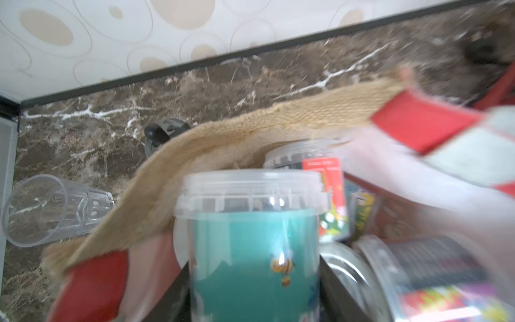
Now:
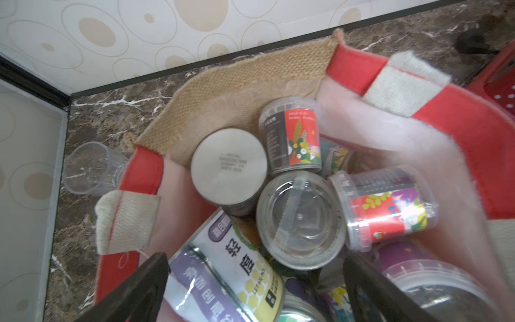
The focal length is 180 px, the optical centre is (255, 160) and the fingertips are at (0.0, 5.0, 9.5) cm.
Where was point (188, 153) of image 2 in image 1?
[168, 218]
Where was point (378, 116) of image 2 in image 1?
[435, 175]
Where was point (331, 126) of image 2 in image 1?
[355, 166]
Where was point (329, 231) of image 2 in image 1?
out of view
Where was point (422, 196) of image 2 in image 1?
[495, 288]
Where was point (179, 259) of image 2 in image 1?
out of view
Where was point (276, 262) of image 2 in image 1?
out of view
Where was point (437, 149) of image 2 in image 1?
[511, 222]
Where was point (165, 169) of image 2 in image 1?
[132, 264]
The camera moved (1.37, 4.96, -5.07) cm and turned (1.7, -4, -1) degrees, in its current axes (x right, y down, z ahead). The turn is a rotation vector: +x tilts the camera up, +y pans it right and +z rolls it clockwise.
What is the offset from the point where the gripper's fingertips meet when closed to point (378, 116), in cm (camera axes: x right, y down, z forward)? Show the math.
In image 1: (435, 175)
Lens distortion: small
Corrected for the turn = (435, 175) rotated by (-1.7, 4, 1) degrees = (462, 185)
Shift in x = 462 - 378 = 84 px
Pixels from centre = 462 - 255 = 207 px
Depth = (focal length · move right - pixels from centre · move ahead) / shift = (180 · 1.37 - 207 · (-5.07)) / 84 = (246.6 - (-1049.49)) / 84 = 1296.09 / 84 = 15.4 cm
Right of the camera ≈ 10.5 cm
Down from the camera ≈ -3.6 cm
Offset = (right, down, depth) - fingertips = (10.5, -3.6, 15.4) - (0.0, 5.0, 9.5) = (10.5, -8.6, 5.9) cm
Between the fingers? no
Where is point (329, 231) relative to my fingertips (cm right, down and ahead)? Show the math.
In image 1: out of view, so can't triangulate
Estimated depth ≈ 15.8 cm
Right of the camera ≈ 6.5 cm
Down from the camera ≈ 5.8 cm
Offset = (right, down, depth) - fingertips = (6.5, 5.8, 15.8) - (0.0, 5.0, 9.5) = (6.5, 0.8, 6.3) cm
Between the fingers? no
